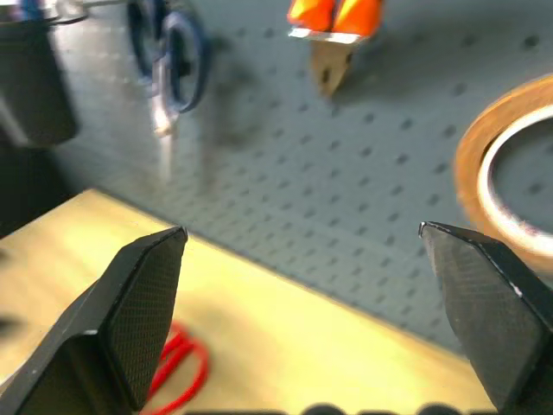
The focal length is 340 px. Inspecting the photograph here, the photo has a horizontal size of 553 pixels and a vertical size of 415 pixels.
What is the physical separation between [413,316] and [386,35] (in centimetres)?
23.7

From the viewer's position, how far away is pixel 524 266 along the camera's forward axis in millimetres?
70

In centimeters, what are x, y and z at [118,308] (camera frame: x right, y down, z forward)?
(-2.9, 1.9, 6.4)

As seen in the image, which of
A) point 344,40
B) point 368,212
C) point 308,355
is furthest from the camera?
point 308,355

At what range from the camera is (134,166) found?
0.442 metres

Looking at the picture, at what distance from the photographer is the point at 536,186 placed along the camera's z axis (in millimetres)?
182

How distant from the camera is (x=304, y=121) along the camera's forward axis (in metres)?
0.249

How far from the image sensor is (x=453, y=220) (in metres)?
0.227

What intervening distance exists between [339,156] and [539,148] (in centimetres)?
11.8

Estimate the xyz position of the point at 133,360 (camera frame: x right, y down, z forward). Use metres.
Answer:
(-0.028, 0.031, 0.069)

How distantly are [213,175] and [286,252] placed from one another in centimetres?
11.0

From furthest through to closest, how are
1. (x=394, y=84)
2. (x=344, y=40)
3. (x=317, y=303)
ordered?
(x=317, y=303)
(x=394, y=84)
(x=344, y=40)

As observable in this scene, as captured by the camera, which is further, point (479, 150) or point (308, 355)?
point (308, 355)

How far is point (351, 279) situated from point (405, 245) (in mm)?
78

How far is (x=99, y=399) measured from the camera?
0.064 metres

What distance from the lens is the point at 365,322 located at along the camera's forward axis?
329 millimetres

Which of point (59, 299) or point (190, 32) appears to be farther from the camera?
point (59, 299)

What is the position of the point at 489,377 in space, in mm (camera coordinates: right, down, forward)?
(47, 37, 73)

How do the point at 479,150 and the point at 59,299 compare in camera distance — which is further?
the point at 59,299

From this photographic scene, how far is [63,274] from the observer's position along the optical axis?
42.4cm

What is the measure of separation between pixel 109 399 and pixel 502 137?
0.643 ft

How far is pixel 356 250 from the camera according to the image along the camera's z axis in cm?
29.9

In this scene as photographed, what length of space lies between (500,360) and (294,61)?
20.4 cm
